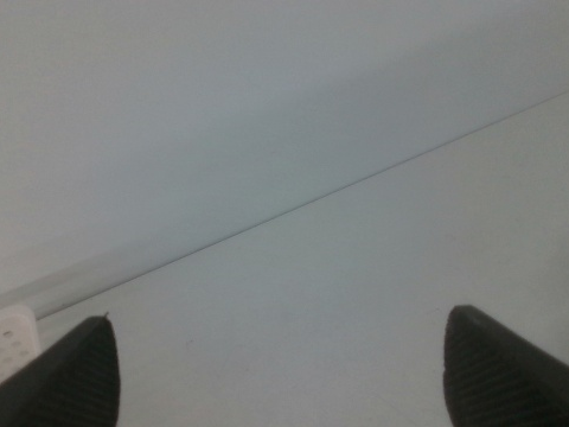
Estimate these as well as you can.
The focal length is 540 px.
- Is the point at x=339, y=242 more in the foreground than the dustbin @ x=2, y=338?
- no
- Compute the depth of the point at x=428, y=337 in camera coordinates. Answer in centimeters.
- 59.7 cm
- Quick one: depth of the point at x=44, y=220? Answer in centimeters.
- 55.5 cm
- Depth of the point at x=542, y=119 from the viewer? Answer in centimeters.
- 81.4 cm
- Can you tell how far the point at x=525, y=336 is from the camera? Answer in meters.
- 0.581 m
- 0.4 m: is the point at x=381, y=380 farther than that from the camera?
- yes
